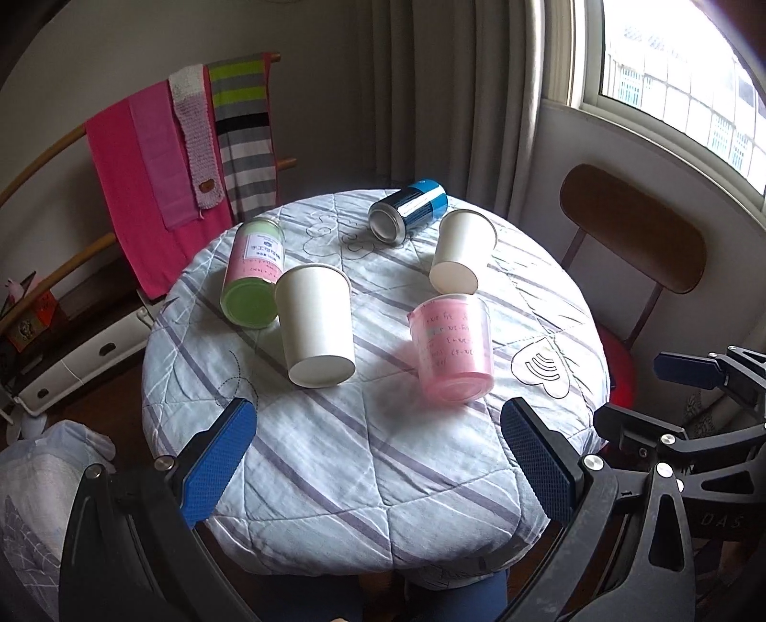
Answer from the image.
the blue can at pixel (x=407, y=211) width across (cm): 6
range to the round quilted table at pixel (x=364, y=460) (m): 0.20
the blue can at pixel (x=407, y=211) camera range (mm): 358
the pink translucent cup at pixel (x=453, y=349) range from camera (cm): 20
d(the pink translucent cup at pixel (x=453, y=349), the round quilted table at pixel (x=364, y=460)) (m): 0.10
